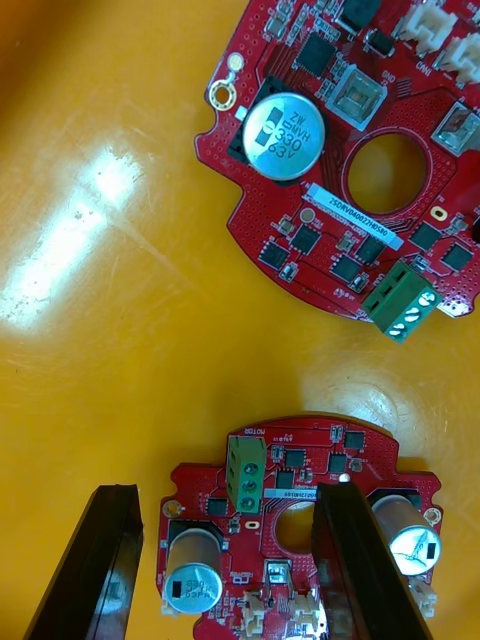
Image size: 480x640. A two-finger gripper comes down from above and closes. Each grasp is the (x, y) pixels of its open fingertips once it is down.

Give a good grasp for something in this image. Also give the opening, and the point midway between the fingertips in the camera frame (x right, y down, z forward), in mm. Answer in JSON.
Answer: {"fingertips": [[347, 267], [440, 321]], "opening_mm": 30, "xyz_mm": [43, -4, 102]}

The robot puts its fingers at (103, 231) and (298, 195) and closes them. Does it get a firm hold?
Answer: No

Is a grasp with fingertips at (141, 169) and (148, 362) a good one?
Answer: No

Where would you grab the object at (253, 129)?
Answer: [[240, 215], [323, 42]]

